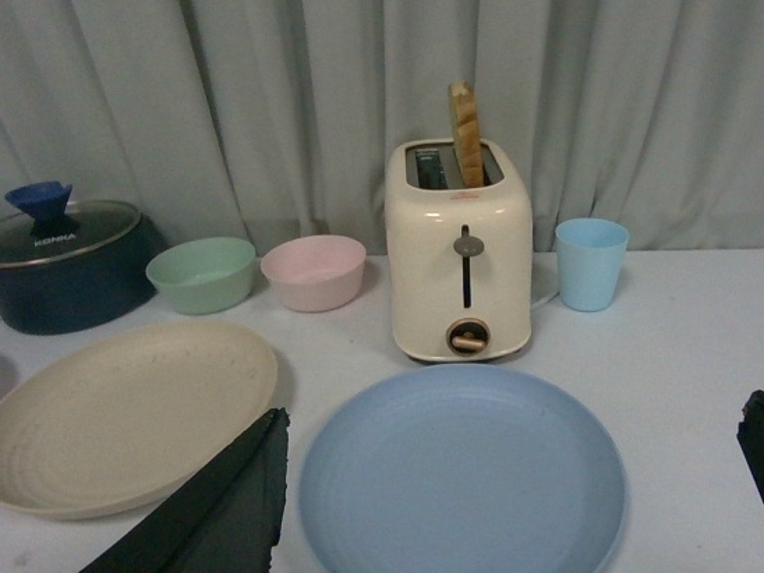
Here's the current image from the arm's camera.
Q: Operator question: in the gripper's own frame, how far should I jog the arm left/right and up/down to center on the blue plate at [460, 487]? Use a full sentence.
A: It's 0.1 in right and 9.9 in down in the gripper's frame.
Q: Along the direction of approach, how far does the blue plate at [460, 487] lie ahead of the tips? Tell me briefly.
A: Approximately 7.7 in.
